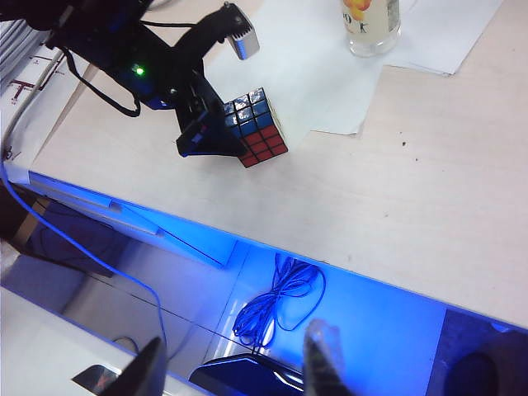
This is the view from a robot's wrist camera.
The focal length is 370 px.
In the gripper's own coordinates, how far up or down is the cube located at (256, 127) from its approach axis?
2.6 inches down
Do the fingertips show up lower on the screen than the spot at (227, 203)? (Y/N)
Y
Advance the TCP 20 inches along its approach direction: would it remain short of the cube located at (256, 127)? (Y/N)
N
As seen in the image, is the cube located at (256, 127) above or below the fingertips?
above
